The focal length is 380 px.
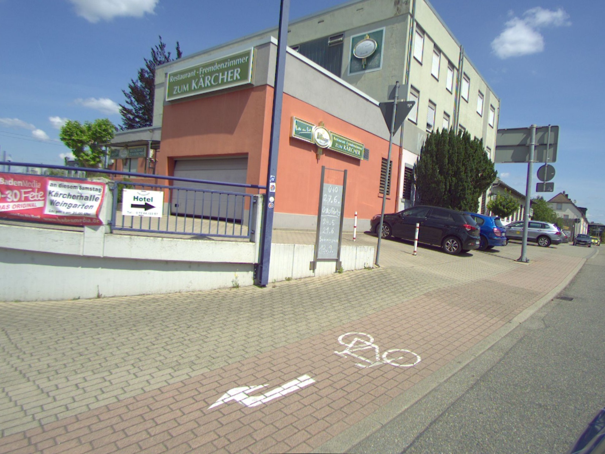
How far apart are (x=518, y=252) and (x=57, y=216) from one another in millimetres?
15434

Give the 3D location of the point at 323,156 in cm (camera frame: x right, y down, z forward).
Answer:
(73, -237, 1298)

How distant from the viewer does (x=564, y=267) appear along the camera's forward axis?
39.3 ft

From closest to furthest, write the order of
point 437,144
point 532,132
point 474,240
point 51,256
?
1. point 51,256
2. point 474,240
3. point 532,132
4. point 437,144

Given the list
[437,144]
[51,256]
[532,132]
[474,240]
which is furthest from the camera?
[437,144]

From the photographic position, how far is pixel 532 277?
9.80m

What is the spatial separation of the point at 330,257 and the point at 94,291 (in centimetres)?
409

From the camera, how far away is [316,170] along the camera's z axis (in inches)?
502

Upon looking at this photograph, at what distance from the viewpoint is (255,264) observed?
6616 mm

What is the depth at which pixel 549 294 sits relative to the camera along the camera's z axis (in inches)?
307

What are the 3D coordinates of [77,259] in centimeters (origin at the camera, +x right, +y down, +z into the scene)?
(-352, 49, 598)

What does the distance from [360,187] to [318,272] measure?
8357 mm

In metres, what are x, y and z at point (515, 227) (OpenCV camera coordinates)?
(14.84, 0.04, 25.84)

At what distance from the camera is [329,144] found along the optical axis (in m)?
13.0

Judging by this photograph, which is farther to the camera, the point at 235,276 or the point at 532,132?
the point at 532,132

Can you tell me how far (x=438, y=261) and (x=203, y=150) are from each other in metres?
8.13

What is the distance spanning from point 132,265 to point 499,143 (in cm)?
1348

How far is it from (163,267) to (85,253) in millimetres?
1143

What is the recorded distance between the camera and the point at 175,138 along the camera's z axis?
13.6m

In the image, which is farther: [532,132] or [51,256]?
[532,132]

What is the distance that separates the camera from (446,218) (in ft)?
41.7

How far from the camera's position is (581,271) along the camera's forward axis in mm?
11715

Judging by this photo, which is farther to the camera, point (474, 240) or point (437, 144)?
point (437, 144)
